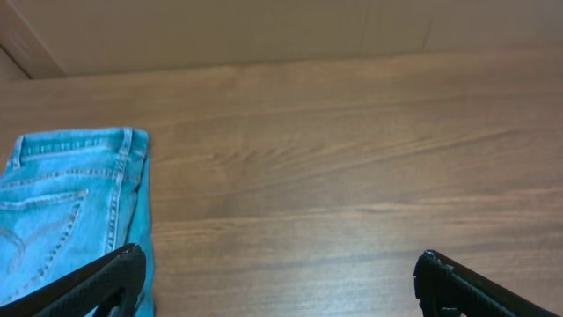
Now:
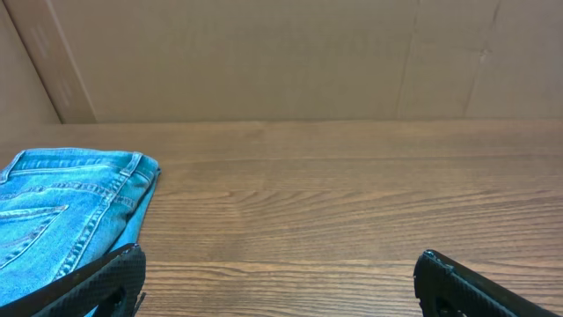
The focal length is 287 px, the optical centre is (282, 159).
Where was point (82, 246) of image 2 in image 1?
[114, 225]
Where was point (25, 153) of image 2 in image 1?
[25, 139]
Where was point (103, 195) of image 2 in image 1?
[113, 177]
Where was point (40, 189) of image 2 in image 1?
[56, 174]
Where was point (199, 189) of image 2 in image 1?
[187, 153]
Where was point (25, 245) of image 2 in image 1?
[70, 226]
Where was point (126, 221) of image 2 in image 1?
[136, 193]
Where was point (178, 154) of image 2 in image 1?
[160, 114]
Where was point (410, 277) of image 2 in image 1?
[351, 219]
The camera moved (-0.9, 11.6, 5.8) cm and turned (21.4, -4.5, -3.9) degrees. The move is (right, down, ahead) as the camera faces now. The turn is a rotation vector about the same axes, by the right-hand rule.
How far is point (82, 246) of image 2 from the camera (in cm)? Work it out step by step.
Same point in image 1: (114, 225)
Lens distortion: small
Corrected for the turn = (114, 225) rotated by (-21.4, 4.5, 3.9) degrees = (110, 335)
Shift in y = 335 - 246 = 89 px
Pixels from centre = 335 - 159 = 176 px
Depth = (focal length * move down - pixels from centre * move ahead) / shift = (287 * 11.6 - 176 * 5.8) / 89 = (3329.2 - 1020.8) / 89 = 2308.4 / 89 = 25.9 cm
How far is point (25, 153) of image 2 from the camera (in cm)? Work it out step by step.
Same point in image 1: (25, 139)
Lens distortion: small
Corrected for the turn = (25, 139) rotated by (-21.4, 4.5, 3.9) degrees = (54, 230)
Shift in y = 230 - 153 = 77 px
Pixels from centre = 230 - 159 = 71 px
Depth = (focal length * move down - pixels from centre * move ahead) / shift = (287 * 11.6 - 71 * 5.8) / 77 = (3329.2 - 411.8) / 77 = 2917.4 / 77 = 37.9 cm
